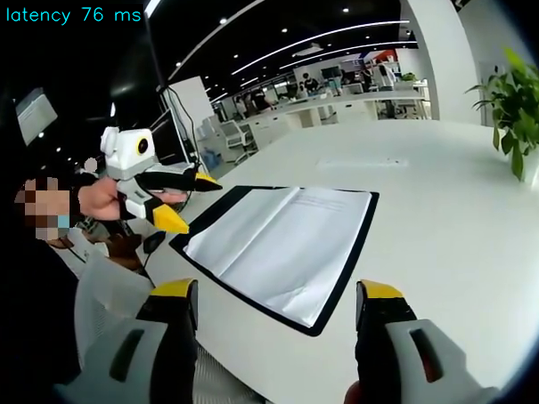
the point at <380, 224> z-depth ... 291 mm.
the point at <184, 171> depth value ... 278 mm.
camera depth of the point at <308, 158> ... 676 mm.
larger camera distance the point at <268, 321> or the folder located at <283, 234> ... The folder located at <283, 234>.
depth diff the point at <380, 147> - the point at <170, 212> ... 355 mm.
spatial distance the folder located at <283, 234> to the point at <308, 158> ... 413 mm.
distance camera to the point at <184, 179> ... 270 mm.
